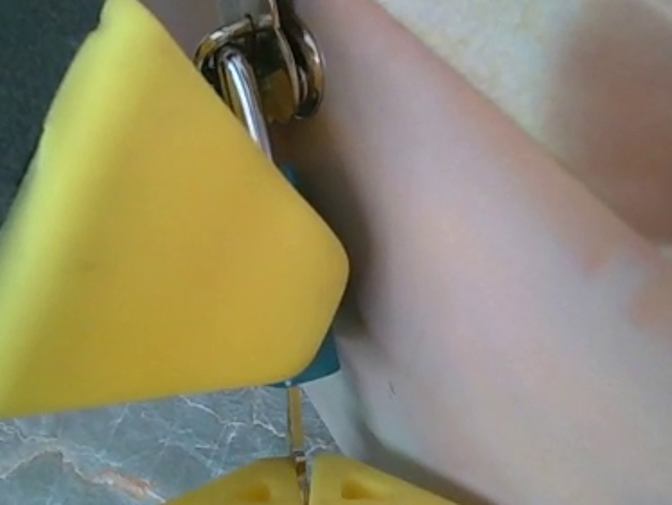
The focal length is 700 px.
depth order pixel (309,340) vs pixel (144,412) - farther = Pixel (144,412).
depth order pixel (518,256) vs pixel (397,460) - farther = Pixel (397,460).
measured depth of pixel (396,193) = 7 cm.
